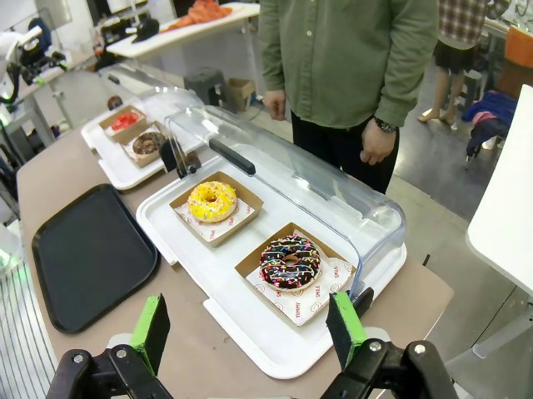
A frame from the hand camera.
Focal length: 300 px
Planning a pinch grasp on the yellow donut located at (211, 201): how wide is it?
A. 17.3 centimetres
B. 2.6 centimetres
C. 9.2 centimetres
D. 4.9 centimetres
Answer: C.
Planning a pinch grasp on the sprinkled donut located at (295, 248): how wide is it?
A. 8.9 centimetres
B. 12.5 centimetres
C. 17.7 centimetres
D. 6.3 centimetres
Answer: A.
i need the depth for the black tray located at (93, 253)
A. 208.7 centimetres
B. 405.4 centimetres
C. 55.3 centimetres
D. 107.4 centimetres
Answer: C.
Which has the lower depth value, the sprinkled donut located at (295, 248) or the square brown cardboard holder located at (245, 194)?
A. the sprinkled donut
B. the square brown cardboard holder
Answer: A.
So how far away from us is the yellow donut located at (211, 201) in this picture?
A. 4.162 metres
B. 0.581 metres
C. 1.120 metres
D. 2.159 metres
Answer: B.
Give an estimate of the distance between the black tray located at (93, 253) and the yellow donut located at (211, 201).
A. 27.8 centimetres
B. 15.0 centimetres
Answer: A.
